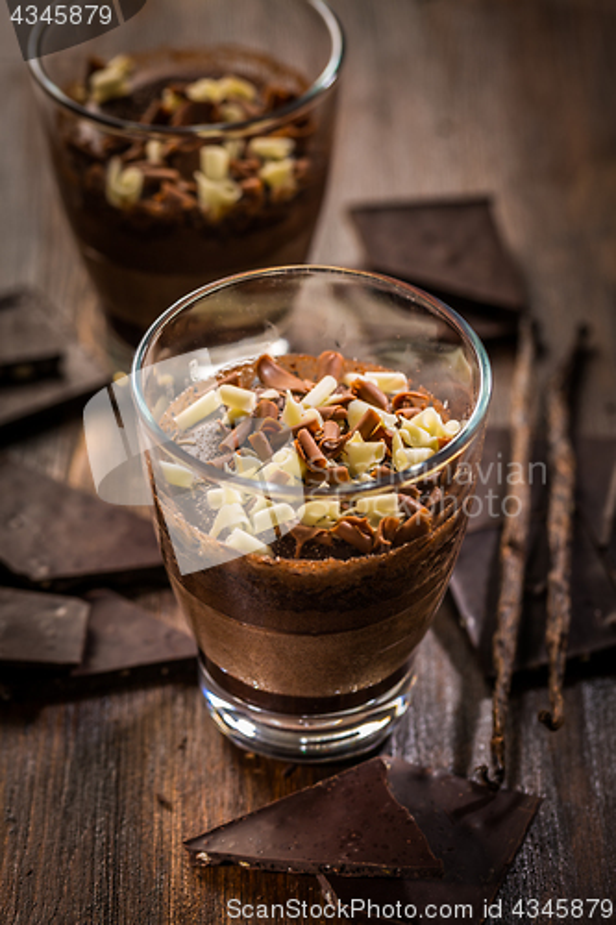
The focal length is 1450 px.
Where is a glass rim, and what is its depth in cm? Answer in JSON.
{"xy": [319, 491], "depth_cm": 28.1}
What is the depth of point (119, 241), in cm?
39.9
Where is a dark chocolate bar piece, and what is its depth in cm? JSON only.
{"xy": [326, 831], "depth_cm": 32.0}
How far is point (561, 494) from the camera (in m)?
0.388
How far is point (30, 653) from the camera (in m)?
0.351
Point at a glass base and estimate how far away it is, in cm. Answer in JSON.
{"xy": [308, 727], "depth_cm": 33.7}
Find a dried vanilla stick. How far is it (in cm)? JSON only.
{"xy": [515, 544], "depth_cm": 37.4}
